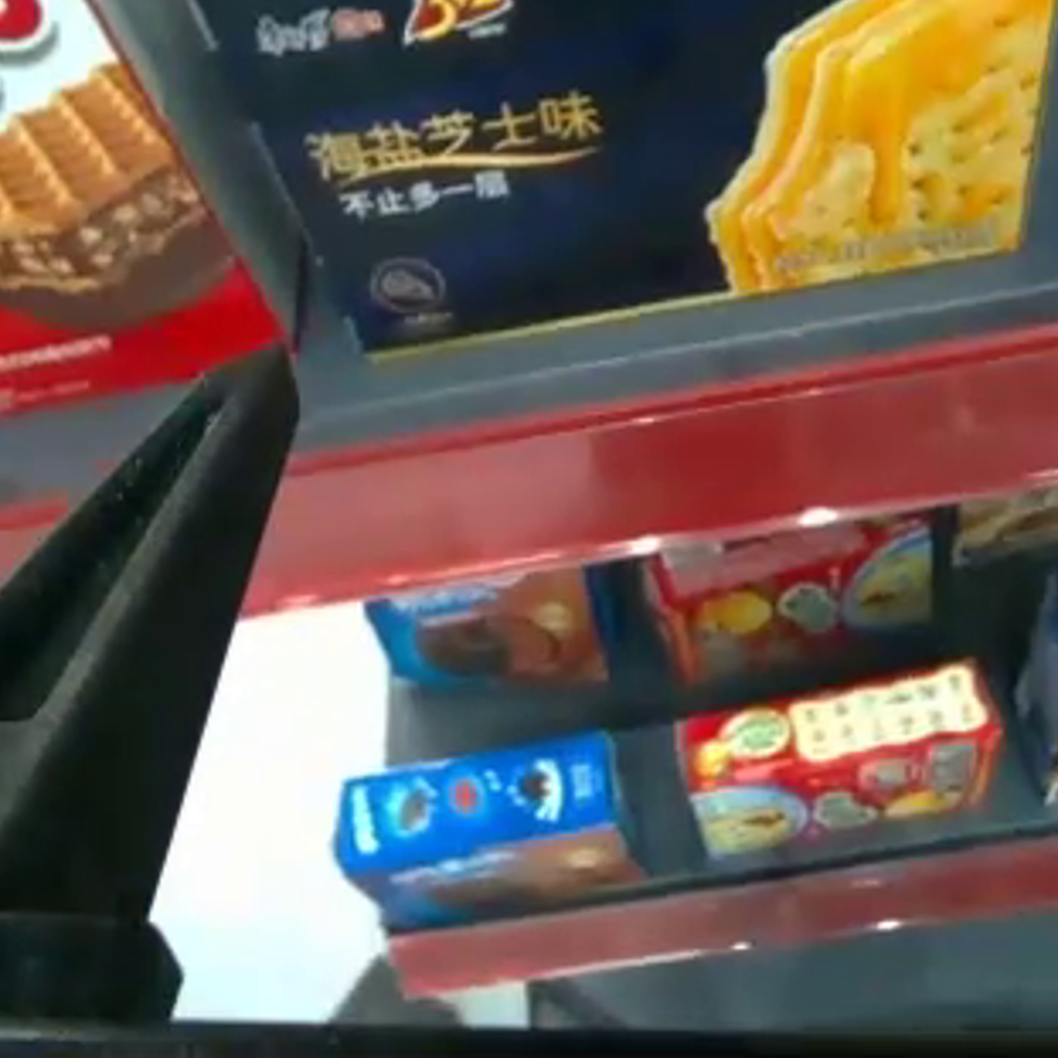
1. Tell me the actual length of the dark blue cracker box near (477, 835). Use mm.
117 millimeters
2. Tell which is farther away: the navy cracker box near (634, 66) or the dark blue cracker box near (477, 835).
the dark blue cracker box
